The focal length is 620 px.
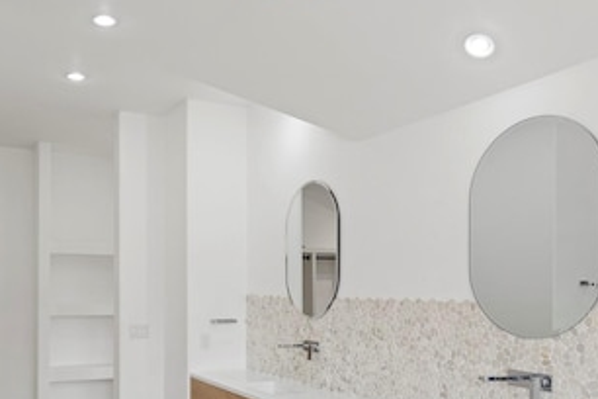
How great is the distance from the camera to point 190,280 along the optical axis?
4172 millimetres

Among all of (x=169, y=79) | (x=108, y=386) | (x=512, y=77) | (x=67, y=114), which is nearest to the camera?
(x=512, y=77)

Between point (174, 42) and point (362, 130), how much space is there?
109 cm

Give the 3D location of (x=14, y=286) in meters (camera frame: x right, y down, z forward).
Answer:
(-2.68, 0.81, 5.41)

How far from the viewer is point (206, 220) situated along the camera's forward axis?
14.2ft

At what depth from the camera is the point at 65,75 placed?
3733 millimetres

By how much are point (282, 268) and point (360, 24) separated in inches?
74.8

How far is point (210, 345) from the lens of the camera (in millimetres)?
4199

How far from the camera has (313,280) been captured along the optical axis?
379 cm

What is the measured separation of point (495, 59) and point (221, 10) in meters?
1.12

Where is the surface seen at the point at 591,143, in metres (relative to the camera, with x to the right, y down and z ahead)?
(1.02, -0.18, 2.44)

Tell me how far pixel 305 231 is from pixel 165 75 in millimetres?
1293

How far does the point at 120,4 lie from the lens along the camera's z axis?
275 cm

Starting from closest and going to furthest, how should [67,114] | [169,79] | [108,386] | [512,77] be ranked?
[512,77], [169,79], [67,114], [108,386]

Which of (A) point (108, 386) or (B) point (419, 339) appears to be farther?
(A) point (108, 386)

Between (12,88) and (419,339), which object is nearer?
(419,339)

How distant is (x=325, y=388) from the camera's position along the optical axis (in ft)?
11.8

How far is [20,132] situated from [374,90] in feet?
10.9

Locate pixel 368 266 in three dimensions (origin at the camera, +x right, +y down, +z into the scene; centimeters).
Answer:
(36, 38, 343)

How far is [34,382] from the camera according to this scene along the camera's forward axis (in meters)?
5.24

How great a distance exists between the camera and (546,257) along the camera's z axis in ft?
8.33

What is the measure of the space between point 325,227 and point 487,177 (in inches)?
45.8

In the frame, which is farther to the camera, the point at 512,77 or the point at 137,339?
the point at 137,339
